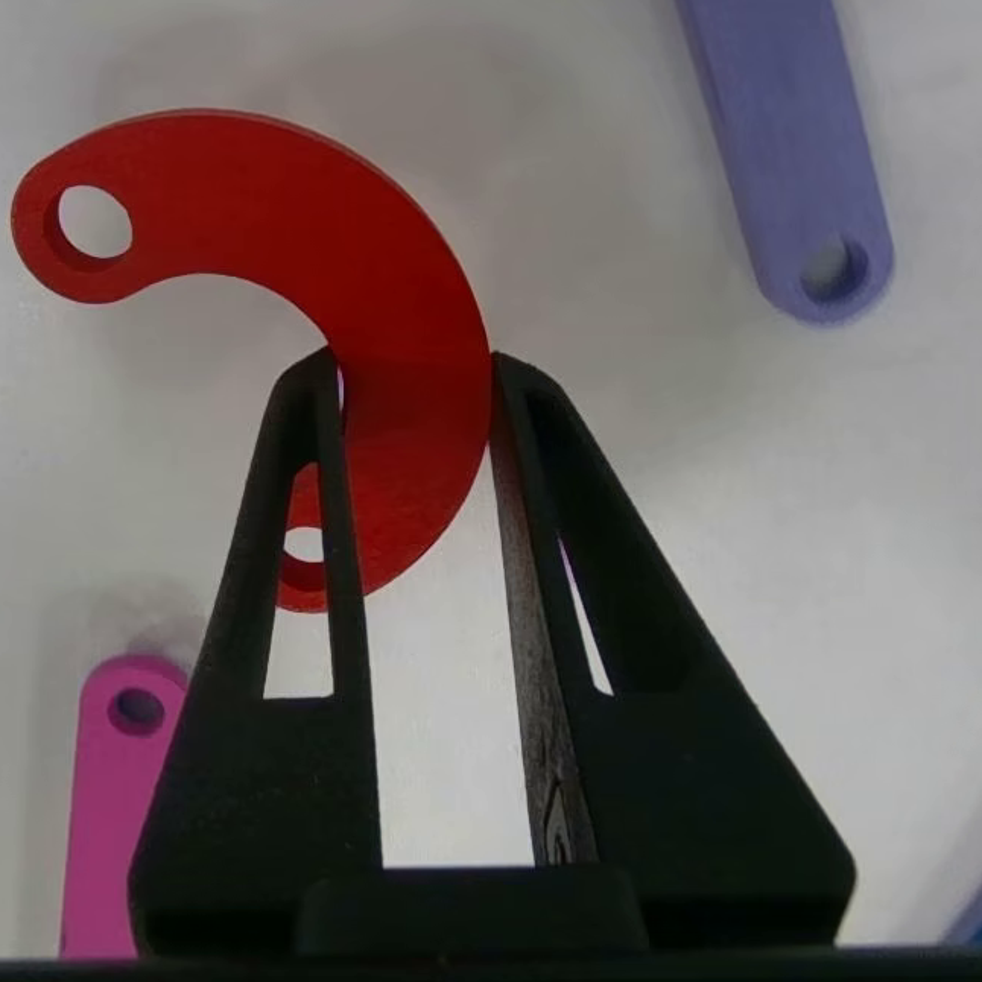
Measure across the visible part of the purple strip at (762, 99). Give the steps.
Real size ≈ 2.0 cm
Edges: (709, 115), (852, 73)
Size in the image = √((852 - 709)² + (115 - 73)²) = 149 px
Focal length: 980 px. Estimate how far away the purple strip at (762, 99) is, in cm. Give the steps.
Distance = focal length · real size / size in the image = 980 · 2.0 / 149 = 13.2 cm
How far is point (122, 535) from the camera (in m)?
0.167
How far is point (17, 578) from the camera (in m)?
0.170
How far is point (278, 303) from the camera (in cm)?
15.3
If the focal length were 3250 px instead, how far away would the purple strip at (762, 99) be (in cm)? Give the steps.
Distance = focal length · real size / size in the image = 3250 · 2.0 / 149 = 43.6 cm
